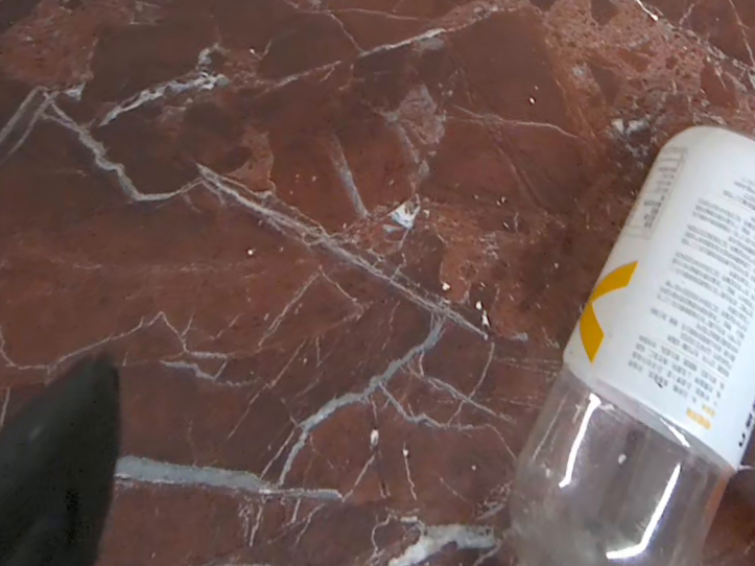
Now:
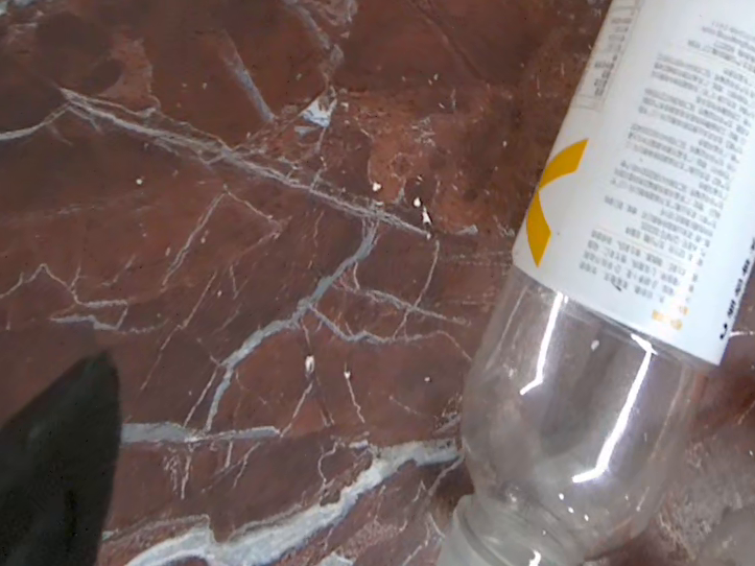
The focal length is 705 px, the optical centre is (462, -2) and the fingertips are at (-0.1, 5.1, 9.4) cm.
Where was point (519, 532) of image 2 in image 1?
out of view
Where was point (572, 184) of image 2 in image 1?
[623, 296]
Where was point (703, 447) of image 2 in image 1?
out of view
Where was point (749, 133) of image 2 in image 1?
out of view
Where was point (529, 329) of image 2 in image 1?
[569, 430]
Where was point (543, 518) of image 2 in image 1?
out of view
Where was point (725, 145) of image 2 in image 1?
[750, 279]
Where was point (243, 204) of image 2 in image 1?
[334, 284]
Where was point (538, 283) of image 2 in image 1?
[583, 386]
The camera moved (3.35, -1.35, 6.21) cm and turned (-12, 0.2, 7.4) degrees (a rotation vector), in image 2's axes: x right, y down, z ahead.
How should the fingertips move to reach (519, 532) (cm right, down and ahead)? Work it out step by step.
Match in image 1: out of view, so can't triangulate
Estimated depth: about 18.5 cm
Right of the camera: about 1.5 cm
Down from the camera: about 13.1 cm
Offset = (right, down, depth) - fingertips = (1.5, 13.1, 18.5) - (-0.1, 5.1, 9.4) = (1.6, 8.0, 9.1) cm
Would closing now pinch that exact spot? no
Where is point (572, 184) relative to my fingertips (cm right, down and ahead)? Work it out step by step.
Match in image 1: (623, 296)
Lens distortion: small, but non-square pixels can throw off triangulation
Estimated depth: about 20.5 cm
Right of the camera: about 3.2 cm
Down from the camera: about 5.1 cm
Offset = (right, down, depth) - fingertips = (3.2, 5.1, 20.5) - (-0.1, 5.1, 9.4) = (3.3, 0.0, 11.1) cm
Would closing now pinch that exact spot? no
